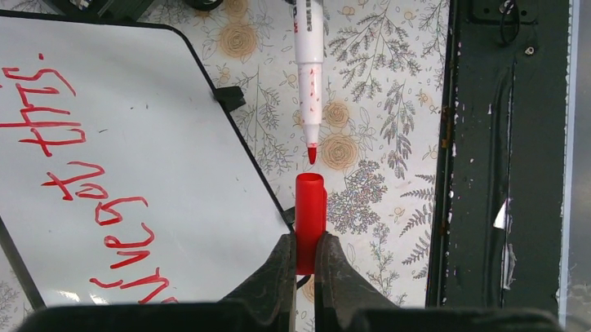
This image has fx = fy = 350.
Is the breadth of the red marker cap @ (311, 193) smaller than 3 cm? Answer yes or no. yes
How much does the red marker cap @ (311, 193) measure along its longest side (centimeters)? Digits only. 3.8
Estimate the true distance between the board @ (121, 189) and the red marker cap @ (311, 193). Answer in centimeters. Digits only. 19.7
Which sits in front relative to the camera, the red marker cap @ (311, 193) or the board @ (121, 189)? red marker cap
